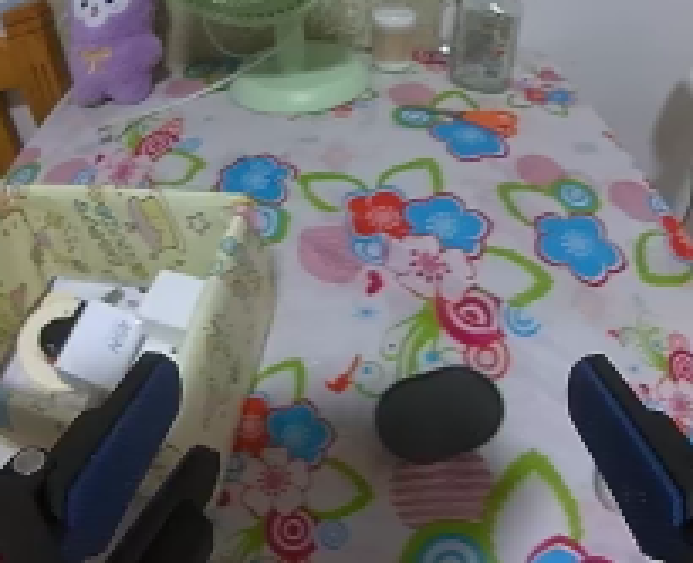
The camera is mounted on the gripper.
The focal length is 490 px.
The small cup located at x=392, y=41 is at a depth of 54.8 cm.
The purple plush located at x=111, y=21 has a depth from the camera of 47.6 cm.
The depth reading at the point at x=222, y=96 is 54.4 cm.
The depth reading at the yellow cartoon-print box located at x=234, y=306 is 24.5 cm.
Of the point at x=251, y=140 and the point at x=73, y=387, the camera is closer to the point at x=73, y=387.
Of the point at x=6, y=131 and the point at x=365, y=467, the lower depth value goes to the point at x=365, y=467.
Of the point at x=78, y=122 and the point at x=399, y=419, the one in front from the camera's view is the point at x=399, y=419.
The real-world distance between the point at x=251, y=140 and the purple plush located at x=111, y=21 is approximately 24.8 cm.
